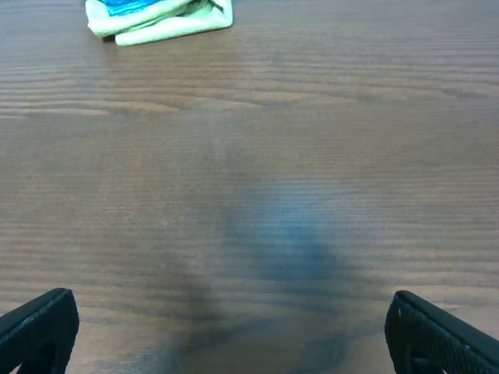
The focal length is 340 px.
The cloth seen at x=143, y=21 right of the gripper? no
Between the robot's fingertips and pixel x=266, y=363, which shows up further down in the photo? pixel x=266, y=363
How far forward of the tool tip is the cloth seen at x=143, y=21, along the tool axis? 0.319 m
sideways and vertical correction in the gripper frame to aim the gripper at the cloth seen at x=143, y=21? left by 0.087 m, then up by 0.074 m
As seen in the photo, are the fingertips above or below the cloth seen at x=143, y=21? below
